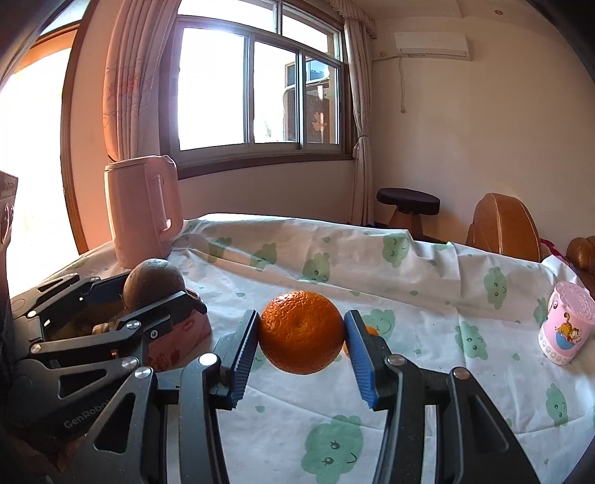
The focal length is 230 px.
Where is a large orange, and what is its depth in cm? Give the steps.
Pixel: (302, 328)
Opposite edges: (259, 332), (344, 332)
Apparent size = 344 - 259 = 85 px
Physical size ≈ 4.2 cm
Depth = focal length * physical size / apparent size = 230 * 4.2 / 85 = 11.4 cm
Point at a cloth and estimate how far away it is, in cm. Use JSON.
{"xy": [447, 306], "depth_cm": 26.9}
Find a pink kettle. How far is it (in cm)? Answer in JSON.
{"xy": [141, 187], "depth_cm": 33.9}
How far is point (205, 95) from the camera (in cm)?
103.5
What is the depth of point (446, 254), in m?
0.300
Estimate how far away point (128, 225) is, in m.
0.351
